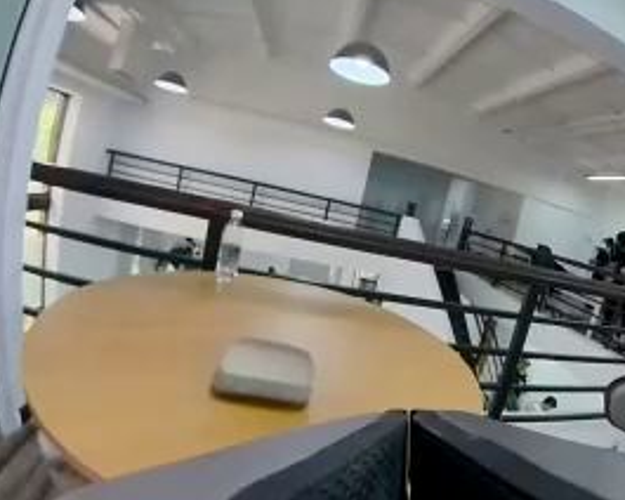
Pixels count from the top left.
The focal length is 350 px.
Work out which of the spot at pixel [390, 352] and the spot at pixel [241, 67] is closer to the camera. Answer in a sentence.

In the depth comparison of the spot at pixel [390, 352] and the spot at pixel [241, 67], the closer one is the spot at pixel [390, 352].

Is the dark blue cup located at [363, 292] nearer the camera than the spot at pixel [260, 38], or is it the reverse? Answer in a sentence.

I can't see the dark blue cup here.

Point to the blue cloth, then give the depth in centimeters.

I can't spot any blue cloth.

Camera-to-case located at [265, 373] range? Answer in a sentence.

Relative to the camera, the case located at [265, 373] sits at a depth of 64 centimeters.

